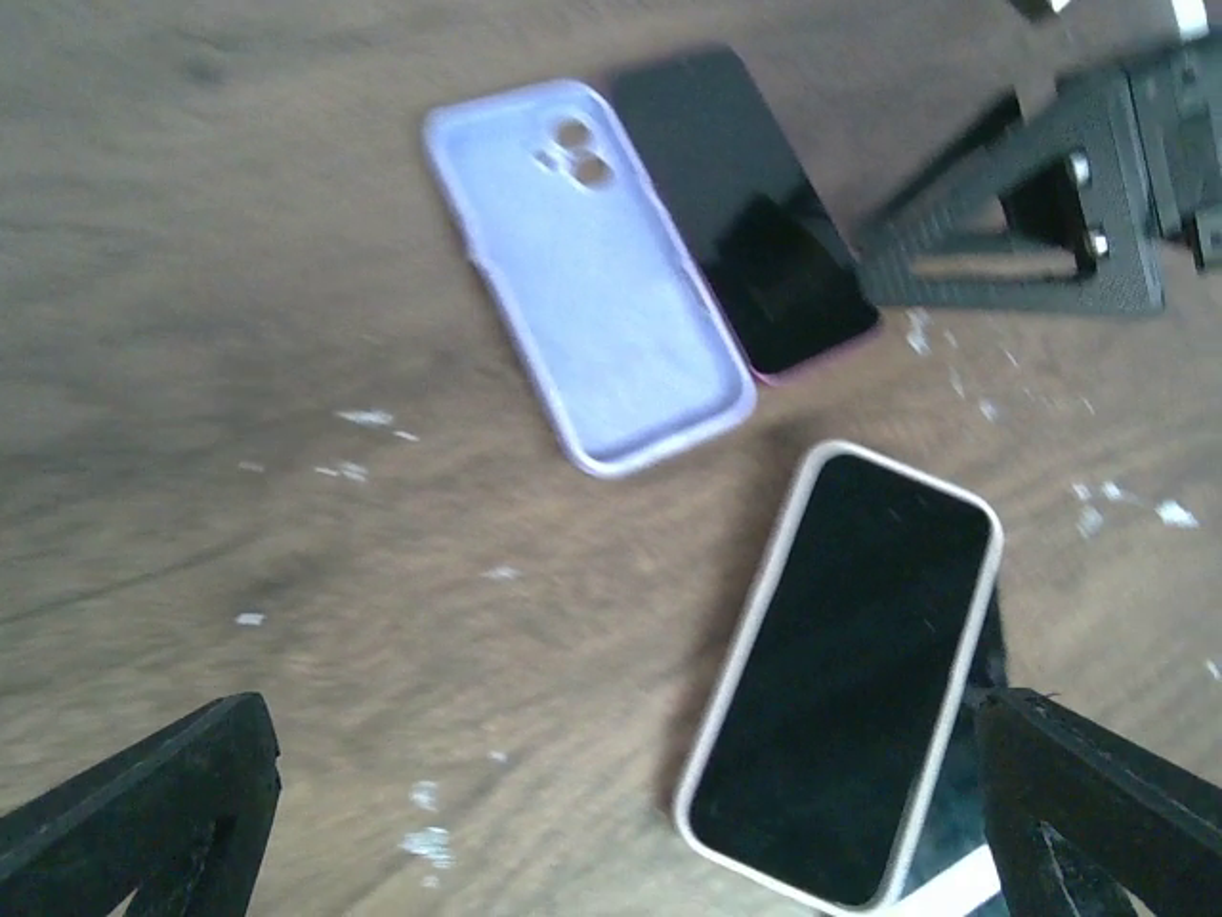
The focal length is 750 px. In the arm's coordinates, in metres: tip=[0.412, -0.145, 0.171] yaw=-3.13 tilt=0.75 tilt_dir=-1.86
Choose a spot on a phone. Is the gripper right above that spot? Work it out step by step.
Phone: at (804, 791)
Spot straight below the gripper: (491, 700)
Gap right in the image: about 0.102 m
Gap up in the image: about -0.030 m
Image right, in the arm's axes = (cos(yaw), sin(yaw)) = (cos(-3.13), sin(-3.13)) = (-1.000, -0.012)
Image up, in the arm's axes = (-sin(yaw), cos(yaw)) = (0.012, -1.000)
Move = gap right * image right + gap up * image up = 0.102 * (-1.000, -0.012) + (-0.030) * (0.012, -1.000) = (-0.102, 0.029) m
Goal = tip + move = (0.412, -0.145) + (-0.102, 0.029) = (0.310, -0.116) m
Distance to move = sqrt((-0.102)^2 + 0.029^2) = 0.106 m
Lined up (within 0.02 m)? 0.106 >= 0.02, so no
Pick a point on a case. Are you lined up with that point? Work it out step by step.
Case: at (608, 310)
Spot straight below the gripper: (491, 700)
Gap right in the image: about 0.039 m
Gap up in the image: about 0.143 m
Image right, in the arm's axes = (cos(yaw), sin(yaw)) = (cos(-3.13), sin(-3.13)) = (-1.000, -0.012)
Image up, in the arm's axes = (-sin(yaw), cos(yaw)) = (0.012, -1.000)
Move = gap right * image right + gap up * image up = 0.039 * (-1.000, -0.012) + 0.143 * (0.012, -1.000) = (-0.037, -0.143) m
Goal = tip + move = (0.412, -0.145) + (-0.037, -0.143) = (0.375, -0.288) m
Distance to move = sqrt((-0.037)^2 + (-0.143)^2) = 0.148 m
Lined up (within 0.02 m)? 0.148 >= 0.02, so no
